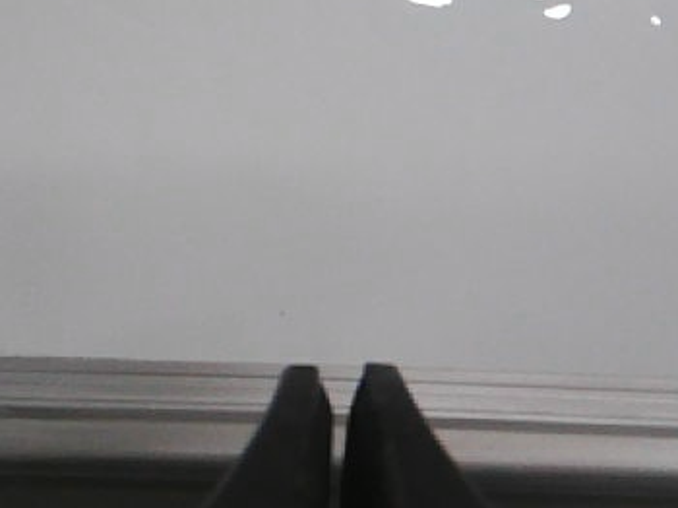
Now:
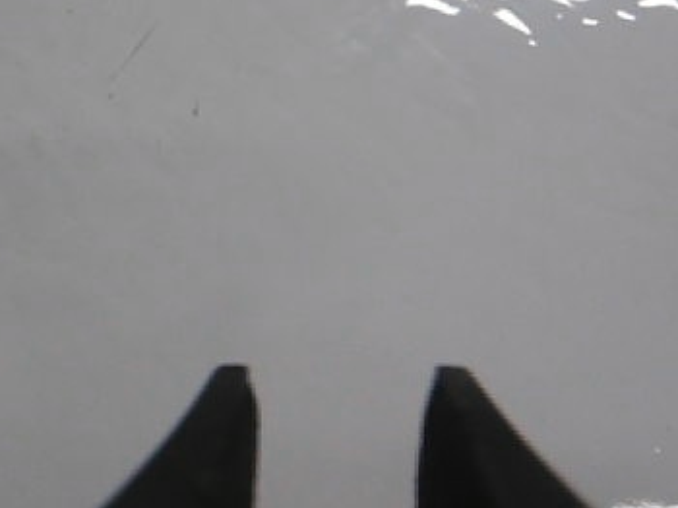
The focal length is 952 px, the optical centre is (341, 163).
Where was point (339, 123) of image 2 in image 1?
out of view
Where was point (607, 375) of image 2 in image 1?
[632, 89]
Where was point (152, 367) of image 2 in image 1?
[165, 91]
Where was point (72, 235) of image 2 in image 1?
out of view
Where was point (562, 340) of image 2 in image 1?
[585, 57]
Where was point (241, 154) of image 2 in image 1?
out of view
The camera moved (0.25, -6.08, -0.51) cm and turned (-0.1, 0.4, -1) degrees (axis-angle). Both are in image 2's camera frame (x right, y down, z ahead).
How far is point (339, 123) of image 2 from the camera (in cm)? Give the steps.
In image 1: out of view, so can't triangulate
Estimated depth ≈ 21.9 cm
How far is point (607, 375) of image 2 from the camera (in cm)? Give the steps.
In image 1: (632, 89)
Lens distortion: small
With the camera's turn undone = (632, 89) rotated by (0.1, -0.4, 1) degrees = (626, 93)
Disparity in y = 93 − 375 = -282 px
Pixels from centre = 93 − 163 = -70 px
Depth = (focal length × move down − pixels from centre × move ahead) / disparity = (952 × (-6.08) − (-70) × (-0.51)) / (-282) = (-5788.16 − 35.7) / (-282) = -5823.86 / (-282) = 20.7 cm
